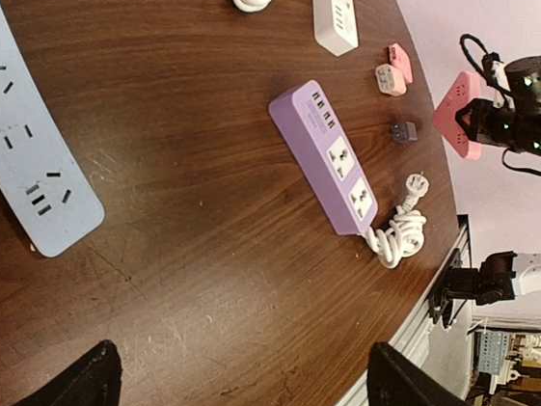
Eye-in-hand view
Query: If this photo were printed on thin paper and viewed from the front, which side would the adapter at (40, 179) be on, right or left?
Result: left
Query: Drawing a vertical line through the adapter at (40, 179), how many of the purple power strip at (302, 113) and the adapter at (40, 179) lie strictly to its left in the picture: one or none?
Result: none
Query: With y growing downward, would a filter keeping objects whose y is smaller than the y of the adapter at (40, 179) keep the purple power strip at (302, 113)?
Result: yes
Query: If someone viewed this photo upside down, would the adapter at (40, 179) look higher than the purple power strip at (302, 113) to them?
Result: yes
